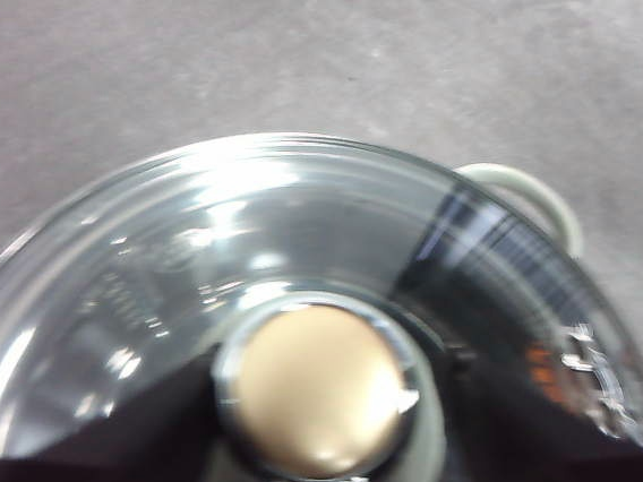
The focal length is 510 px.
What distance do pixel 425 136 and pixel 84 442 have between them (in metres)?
0.377

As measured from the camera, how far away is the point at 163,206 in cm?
22.0

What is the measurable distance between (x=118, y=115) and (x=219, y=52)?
105mm

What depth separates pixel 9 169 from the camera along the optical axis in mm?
377

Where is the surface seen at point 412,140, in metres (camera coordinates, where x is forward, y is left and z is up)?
(0.416, -0.074, 0.081)

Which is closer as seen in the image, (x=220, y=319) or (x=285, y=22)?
(x=220, y=319)

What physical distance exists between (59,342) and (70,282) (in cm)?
2.3

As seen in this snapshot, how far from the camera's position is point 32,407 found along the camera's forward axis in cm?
19.2

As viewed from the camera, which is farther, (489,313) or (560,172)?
(560,172)

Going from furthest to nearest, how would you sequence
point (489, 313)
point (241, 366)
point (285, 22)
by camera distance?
point (285, 22) → point (489, 313) → point (241, 366)

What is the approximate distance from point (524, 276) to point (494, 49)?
0.335 meters

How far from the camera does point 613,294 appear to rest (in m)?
0.356

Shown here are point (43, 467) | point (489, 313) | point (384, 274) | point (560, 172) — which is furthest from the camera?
point (560, 172)

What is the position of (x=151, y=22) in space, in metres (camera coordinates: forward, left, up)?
(0.467, 0.151, 0.194)

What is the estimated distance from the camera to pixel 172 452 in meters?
0.100

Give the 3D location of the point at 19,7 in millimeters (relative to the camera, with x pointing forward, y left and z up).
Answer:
(466, 266, 207)

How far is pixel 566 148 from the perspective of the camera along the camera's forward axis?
0.422m

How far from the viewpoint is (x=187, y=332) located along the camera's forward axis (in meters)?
0.239

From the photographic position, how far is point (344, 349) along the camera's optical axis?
0.124 m

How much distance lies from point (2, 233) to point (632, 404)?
0.371 metres

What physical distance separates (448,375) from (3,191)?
1.161ft

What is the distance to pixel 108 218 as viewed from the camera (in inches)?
8.29

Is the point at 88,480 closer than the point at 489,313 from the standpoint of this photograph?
Yes
